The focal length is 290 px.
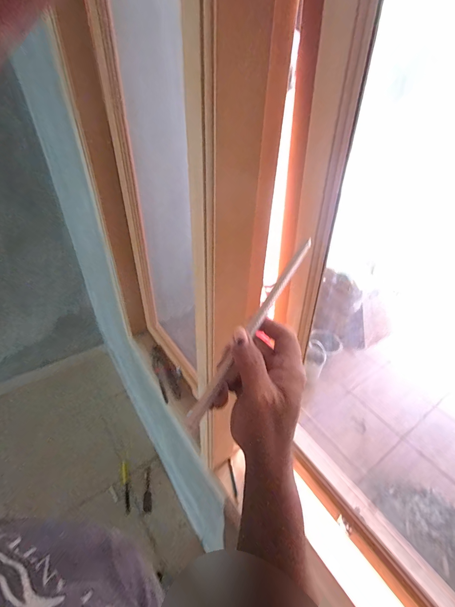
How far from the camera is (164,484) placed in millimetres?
1430

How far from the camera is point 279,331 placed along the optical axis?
30.4 cm

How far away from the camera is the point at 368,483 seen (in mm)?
1606

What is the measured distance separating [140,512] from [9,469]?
880 mm

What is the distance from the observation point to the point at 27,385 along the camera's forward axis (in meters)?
1.864

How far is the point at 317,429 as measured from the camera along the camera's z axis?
189.0 centimetres

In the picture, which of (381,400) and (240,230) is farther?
(381,400)

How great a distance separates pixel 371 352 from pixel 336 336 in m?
0.442

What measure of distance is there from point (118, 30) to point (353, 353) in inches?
90.79

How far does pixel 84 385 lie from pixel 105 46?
184.4 cm

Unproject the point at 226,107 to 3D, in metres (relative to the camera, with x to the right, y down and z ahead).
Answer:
(-0.001, -0.194, 0.286)

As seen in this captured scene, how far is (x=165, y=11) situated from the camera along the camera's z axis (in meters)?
0.522

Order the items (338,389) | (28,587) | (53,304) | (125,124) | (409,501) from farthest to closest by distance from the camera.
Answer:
(338,389) → (53,304) → (409,501) → (125,124) → (28,587)

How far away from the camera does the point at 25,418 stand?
5.883 ft

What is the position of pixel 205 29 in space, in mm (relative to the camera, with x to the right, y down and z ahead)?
(-17, -223, 234)

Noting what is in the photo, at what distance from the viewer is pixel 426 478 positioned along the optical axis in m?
1.686

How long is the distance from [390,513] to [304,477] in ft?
3.959

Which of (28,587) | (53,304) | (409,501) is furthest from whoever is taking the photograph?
(53,304)

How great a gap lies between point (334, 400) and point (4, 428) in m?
2.092

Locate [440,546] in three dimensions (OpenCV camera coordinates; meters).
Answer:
(0.997, 1.138, 1.351)

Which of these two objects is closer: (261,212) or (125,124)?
(261,212)

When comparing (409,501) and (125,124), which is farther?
(409,501)

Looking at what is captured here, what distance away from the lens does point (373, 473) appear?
1650 mm
